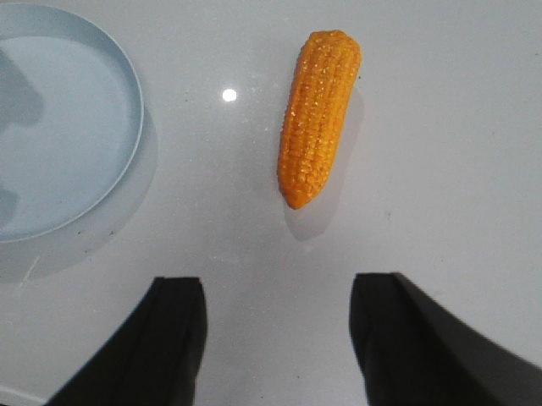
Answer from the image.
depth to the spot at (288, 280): 28.8 centimeters
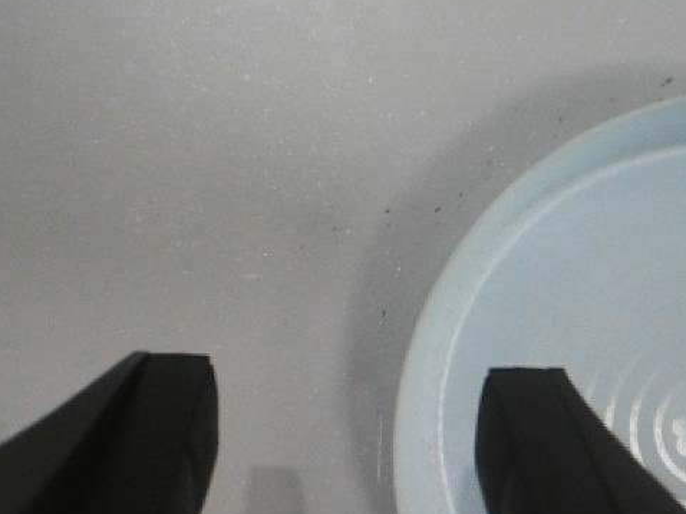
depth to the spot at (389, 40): 19.9 centimeters
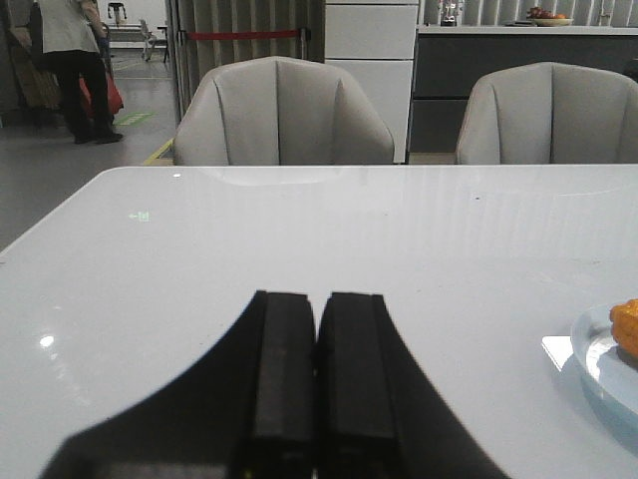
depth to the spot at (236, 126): 112.2 centimeters
